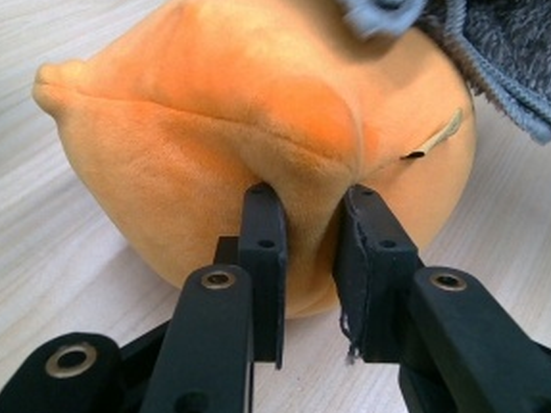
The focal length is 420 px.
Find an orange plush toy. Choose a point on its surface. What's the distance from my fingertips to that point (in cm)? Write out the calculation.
Where the fingertips would meet: pixel (308, 223), depth: about 11.4 cm
Orange plush toy: pixel (240, 95), depth: about 9.6 cm
Forward = object depth - fingertip depth = 9.6 - 11.4 = -1.8 cm
Right of the fingertips: about -1.7 cm
Down from the fingertips: about -3.1 cm
Distance = sqrt(forward^2 + right^2 + down^2) = sqrt((-1.8)^2 + (-1.7)^2 + (-3.1)^2) = 4.0 cm
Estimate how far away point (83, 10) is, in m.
0.29
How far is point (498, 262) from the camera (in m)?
0.20
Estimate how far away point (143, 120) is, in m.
0.11
